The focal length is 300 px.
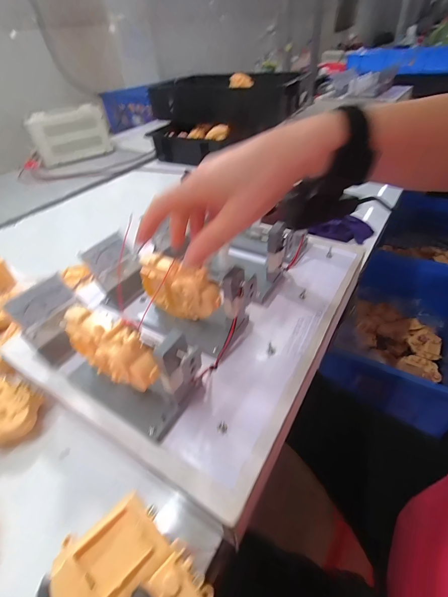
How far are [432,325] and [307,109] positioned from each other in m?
1.22

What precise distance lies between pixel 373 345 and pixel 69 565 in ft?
3.38

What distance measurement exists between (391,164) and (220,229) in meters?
0.15

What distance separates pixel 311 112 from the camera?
4.616 ft

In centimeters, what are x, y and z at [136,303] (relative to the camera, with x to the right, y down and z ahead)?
(-11.4, 0.7, 38.5)

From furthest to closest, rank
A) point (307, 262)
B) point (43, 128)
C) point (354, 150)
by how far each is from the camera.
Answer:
point (43, 128) > point (307, 262) > point (354, 150)

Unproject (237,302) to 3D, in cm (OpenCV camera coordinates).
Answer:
(1.4, 0.4, 30.9)

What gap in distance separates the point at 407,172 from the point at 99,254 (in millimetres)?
332

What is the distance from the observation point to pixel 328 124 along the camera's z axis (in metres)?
0.21

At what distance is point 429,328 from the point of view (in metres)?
1.01

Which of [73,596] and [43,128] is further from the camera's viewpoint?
[43,128]

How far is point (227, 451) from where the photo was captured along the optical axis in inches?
9.68

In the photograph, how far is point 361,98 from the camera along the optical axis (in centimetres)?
137.1

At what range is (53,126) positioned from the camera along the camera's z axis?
0.98 metres

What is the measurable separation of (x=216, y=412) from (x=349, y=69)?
6.928ft

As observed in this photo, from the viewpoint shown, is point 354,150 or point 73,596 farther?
point 354,150

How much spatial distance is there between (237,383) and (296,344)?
8.0 cm

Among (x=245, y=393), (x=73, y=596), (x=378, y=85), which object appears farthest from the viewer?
(x=378, y=85)

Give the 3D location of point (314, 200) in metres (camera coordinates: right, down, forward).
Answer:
(0.083, -0.090, 0.271)

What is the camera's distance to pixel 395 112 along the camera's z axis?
228 millimetres

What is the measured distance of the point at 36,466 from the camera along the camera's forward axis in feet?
1.02

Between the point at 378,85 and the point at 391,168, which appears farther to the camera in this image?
the point at 378,85

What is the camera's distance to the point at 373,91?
1.34 m
